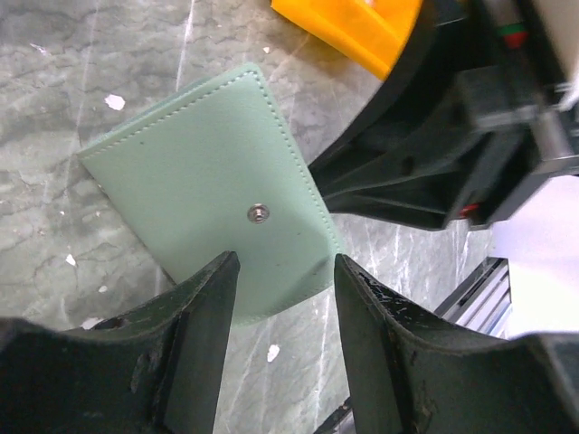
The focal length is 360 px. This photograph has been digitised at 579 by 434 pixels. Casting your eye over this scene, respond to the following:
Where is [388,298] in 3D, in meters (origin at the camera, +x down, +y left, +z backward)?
(0.022, -0.028, -0.099)

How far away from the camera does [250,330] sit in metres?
0.202

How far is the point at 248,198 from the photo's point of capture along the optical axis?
140mm

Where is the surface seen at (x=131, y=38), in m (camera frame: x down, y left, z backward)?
(-0.080, 0.069, -0.155)

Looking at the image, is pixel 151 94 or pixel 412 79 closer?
pixel 412 79

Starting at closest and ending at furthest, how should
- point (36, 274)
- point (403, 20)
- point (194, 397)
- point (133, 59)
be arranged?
point (194, 397)
point (36, 274)
point (133, 59)
point (403, 20)

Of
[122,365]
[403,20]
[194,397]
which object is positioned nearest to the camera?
[122,365]

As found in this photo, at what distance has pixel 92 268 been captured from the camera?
0.476ft

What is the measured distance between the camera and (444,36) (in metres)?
0.122

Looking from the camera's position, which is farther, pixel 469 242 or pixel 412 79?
pixel 469 242

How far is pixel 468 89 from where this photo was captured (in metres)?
0.106

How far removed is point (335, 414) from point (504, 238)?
428 mm

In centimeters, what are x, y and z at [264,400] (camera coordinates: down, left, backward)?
(10.9, 1.4, -21.1)

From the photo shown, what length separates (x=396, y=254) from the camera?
12.42 inches

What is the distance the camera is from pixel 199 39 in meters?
0.178

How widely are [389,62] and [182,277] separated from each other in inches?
7.51

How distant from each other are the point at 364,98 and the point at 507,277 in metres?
0.436

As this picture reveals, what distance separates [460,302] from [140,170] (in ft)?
1.378

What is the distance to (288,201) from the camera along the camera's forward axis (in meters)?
0.144

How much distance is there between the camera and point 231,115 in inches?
4.85

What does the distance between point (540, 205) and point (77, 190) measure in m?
0.562

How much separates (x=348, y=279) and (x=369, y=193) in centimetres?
7.0

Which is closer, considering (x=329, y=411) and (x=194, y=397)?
(x=194, y=397)
